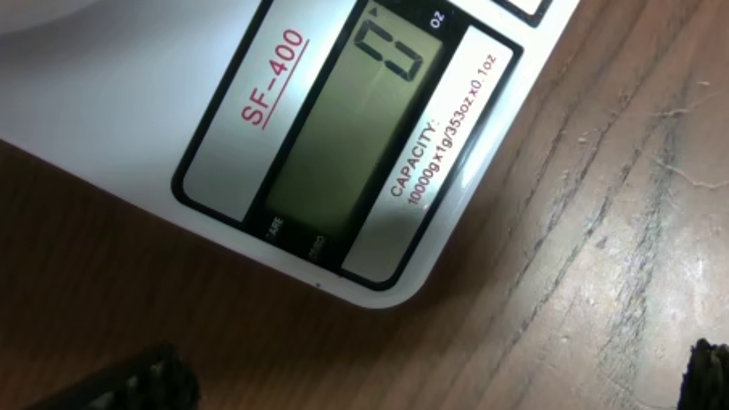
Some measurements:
How far must the fingertips go to be at the display at (391,52)?
~7.1 cm

How far past the fingertips, in the pointing direction, is the scale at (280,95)?
~4.3 cm

How far left or right should I steer the arm to line up with the scale?
left by 3.5 cm

In the wrist camera, up or down from the end effector centerline, how far is the scale?
up by 4.1 cm

